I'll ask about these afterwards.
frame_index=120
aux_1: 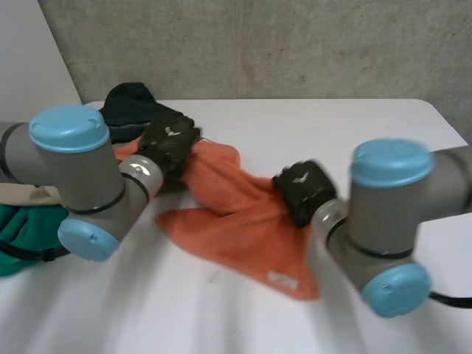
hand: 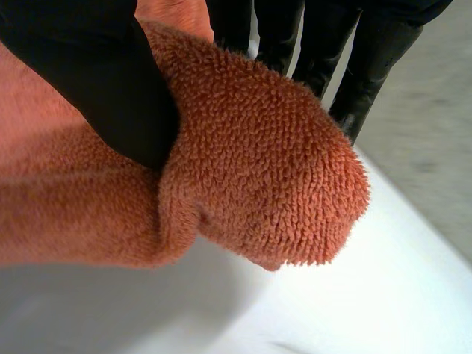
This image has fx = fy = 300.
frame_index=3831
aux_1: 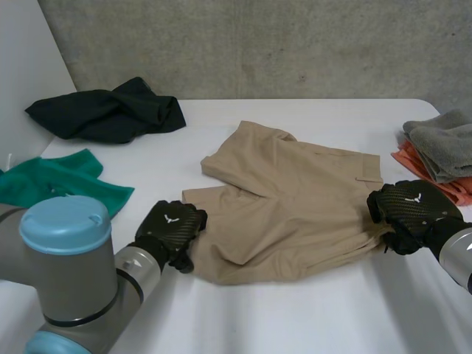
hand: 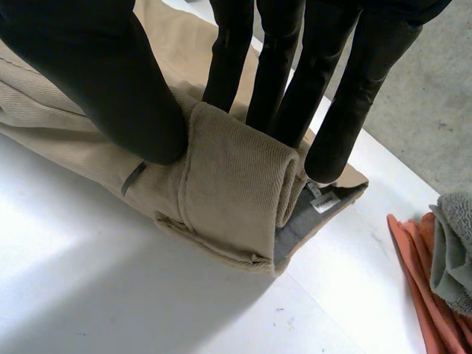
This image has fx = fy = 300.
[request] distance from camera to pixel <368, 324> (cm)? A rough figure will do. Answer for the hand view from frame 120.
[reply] 25
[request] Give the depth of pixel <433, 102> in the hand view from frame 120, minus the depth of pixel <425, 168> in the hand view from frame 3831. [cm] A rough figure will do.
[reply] -10
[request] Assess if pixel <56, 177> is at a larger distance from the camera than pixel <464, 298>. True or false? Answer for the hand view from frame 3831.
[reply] False
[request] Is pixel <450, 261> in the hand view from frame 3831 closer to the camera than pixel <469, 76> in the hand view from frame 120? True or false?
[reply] True
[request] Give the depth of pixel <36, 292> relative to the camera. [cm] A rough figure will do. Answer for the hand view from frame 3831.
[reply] 14
